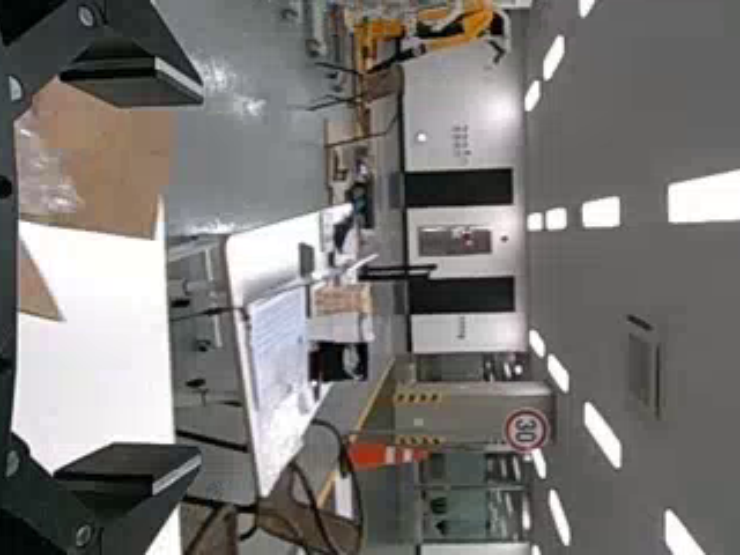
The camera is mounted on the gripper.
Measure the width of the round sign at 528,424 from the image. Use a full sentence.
The real-world width of the round sign at 528,424 is close to 0.45 meters.
